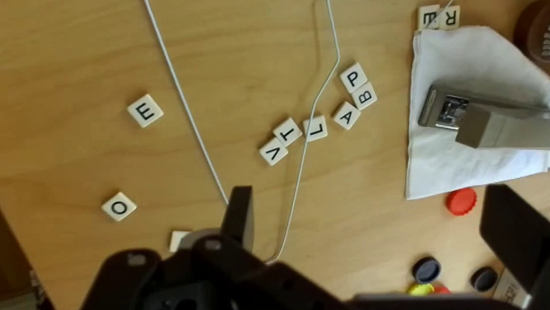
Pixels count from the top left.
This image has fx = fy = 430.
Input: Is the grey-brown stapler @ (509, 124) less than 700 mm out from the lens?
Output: Yes.
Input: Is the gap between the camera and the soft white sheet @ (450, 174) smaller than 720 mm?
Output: Yes.
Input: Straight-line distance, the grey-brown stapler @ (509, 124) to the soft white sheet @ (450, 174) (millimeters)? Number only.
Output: 90
